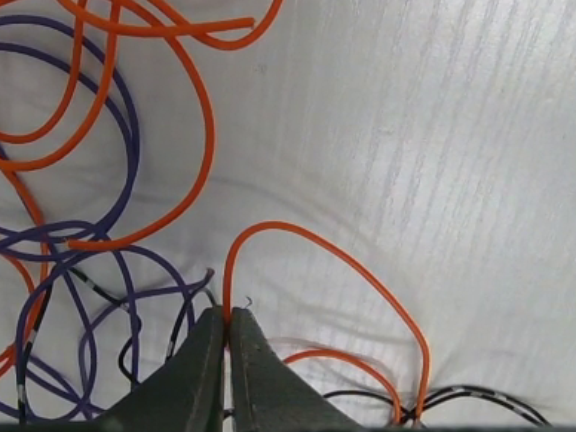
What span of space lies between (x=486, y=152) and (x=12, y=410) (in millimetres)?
169

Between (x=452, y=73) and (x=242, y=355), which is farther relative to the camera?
(x=452, y=73)

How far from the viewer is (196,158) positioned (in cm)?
15.0

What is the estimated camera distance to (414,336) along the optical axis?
176 mm

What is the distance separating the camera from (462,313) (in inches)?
6.79

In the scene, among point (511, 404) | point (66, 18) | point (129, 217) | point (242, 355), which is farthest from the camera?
point (511, 404)

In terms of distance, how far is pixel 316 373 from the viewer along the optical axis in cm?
18.4

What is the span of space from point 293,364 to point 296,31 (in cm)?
10.0

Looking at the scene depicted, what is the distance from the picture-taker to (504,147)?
0.489 ft

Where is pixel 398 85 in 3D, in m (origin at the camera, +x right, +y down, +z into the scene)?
(0.025, -0.030, 0.142)

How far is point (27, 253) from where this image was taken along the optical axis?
0.16 metres

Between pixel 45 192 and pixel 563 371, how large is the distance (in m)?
0.16

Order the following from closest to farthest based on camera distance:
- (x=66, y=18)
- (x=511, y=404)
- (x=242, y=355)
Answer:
1. (x=242, y=355)
2. (x=66, y=18)
3. (x=511, y=404)

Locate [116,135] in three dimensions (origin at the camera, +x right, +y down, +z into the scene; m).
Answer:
(-0.045, -0.020, 0.147)

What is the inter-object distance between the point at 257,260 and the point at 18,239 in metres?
0.07

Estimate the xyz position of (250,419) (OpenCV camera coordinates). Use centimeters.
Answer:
(-0.6, 2.7, 7.7)

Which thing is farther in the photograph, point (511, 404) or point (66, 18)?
point (511, 404)

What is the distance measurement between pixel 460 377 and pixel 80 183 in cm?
12.8

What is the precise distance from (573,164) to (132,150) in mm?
109

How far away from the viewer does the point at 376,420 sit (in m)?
0.19

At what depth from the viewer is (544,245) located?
16.2 centimetres

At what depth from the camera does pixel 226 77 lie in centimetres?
14.0

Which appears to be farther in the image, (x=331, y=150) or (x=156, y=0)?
(x=331, y=150)
